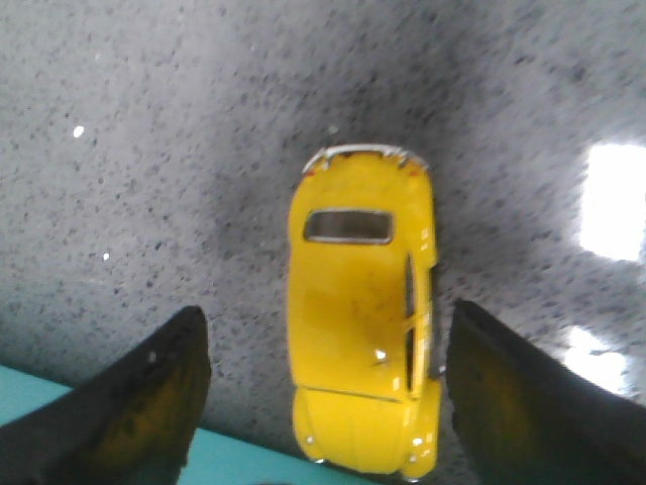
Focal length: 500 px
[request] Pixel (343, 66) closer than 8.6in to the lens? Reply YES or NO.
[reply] YES
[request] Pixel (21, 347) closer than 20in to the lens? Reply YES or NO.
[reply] YES
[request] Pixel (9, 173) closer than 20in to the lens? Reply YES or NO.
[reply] YES
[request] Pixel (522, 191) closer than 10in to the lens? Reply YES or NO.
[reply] YES
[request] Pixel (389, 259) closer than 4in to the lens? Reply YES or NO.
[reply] NO
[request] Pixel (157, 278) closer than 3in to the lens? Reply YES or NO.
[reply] NO
